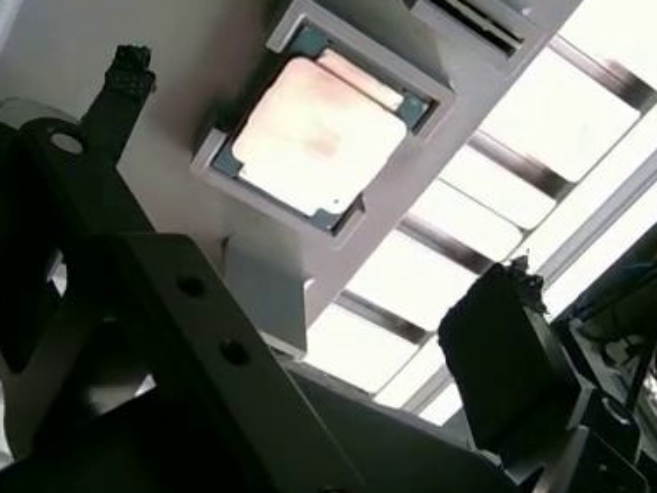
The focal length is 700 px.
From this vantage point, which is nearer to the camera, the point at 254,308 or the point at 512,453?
the point at 512,453

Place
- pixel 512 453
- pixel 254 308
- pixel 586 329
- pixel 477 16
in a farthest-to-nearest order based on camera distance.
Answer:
pixel 586 329, pixel 254 308, pixel 477 16, pixel 512 453

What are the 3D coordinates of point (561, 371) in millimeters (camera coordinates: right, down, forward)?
(41, 22, 128)

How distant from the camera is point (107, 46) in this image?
8.05 inches

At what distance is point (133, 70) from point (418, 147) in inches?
4.86

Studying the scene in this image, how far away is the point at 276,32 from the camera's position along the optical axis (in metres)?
0.194

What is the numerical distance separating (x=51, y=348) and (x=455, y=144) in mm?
166

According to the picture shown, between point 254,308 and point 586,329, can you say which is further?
point 586,329

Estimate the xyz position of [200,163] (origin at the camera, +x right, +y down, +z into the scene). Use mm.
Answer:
(-40, -26, 214)

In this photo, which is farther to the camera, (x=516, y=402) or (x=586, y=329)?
(x=586, y=329)

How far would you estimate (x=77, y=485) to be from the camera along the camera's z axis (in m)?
0.063

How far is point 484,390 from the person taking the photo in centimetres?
13.5

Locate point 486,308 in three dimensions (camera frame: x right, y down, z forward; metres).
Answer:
(0.032, 0.013, 0.145)

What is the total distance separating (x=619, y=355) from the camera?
4.643 feet

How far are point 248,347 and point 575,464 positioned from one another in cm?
4.6

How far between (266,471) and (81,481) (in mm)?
17

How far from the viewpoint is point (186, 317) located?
77mm

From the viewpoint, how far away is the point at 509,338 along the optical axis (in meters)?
0.137

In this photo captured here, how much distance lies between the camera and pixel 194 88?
0.700 ft

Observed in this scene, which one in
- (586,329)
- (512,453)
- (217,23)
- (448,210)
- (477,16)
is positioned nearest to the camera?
(512,453)

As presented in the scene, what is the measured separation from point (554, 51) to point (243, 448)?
19.3 centimetres

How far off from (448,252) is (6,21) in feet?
0.559

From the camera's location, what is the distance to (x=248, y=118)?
0.206 metres
